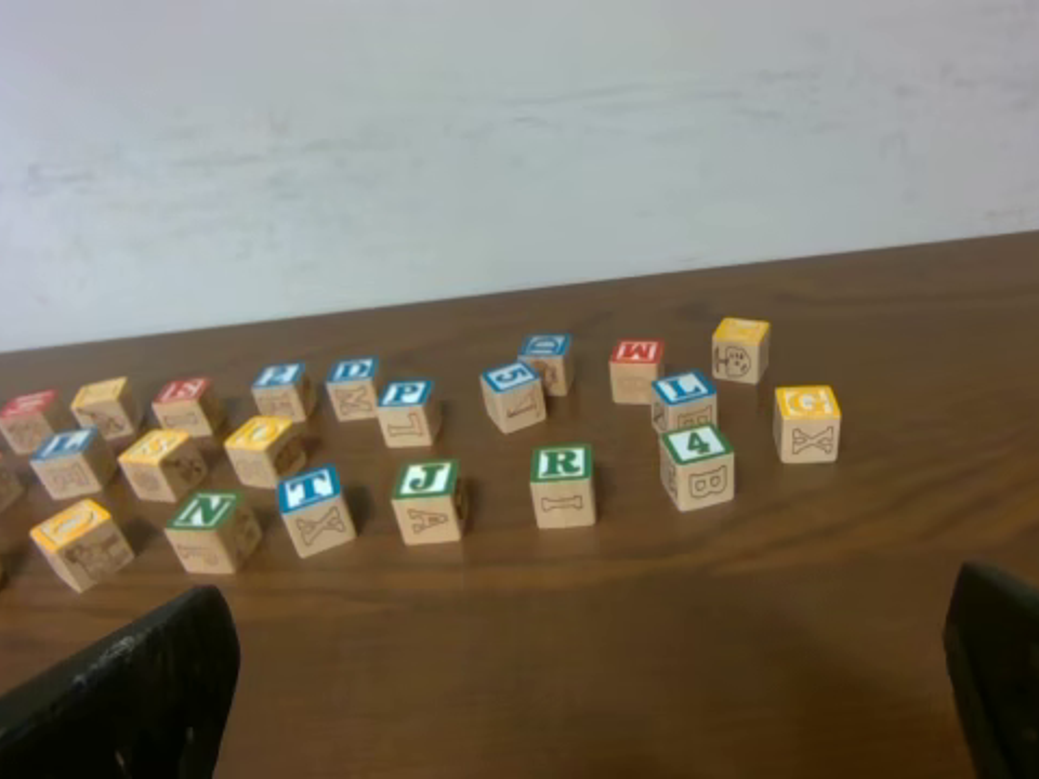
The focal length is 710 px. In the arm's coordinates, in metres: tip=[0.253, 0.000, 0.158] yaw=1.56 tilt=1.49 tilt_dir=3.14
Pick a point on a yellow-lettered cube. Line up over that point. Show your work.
Yellow-lettered cube: at (79, 539)
Going straight down, the gripper lands: below the picture
Offset right in the picture: about -0.264 m
Offset up in the picture: about 0.197 m
Picture right, in the arm's axes = (cos(yaw), sin(yaw)) = (cos(1.56), sin(1.56)) = (0.011, 1.000)
Picture up, in the arm's axes = (-sin(yaw), cos(yaw)) = (-1.000, 0.011)
Move = offset right * picture right + offset up * picture up = -0.264 * (0.011, 1.000) + 0.197 * (-1.000, 0.011) = (-0.200, -0.262) m
Goal = tip + move = (0.253, 0.000) + (-0.200, -0.262) = (0.053, -0.262) m
Distance to move = sqrt((-0.200)^2 + (-0.262)^2) = 0.330 m
Lined up before moving (within 0.02 m)? 0.330 >= 0.02, so no
